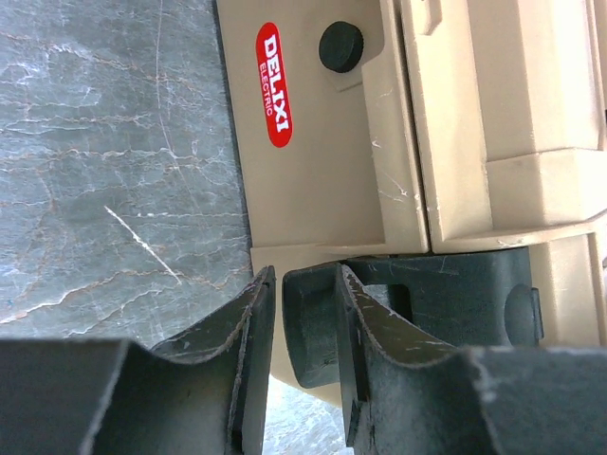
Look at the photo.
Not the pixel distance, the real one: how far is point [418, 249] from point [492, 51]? 8.3 cm.
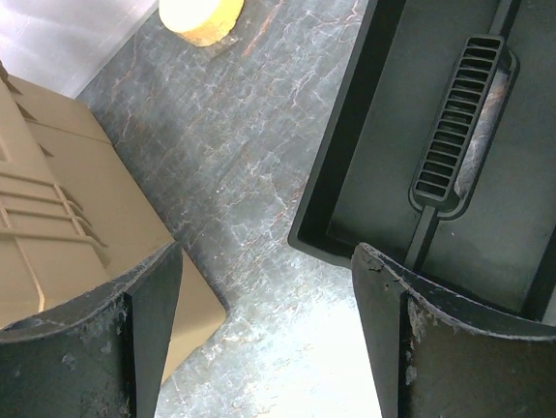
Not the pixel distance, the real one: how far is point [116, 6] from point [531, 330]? 62.6 cm.
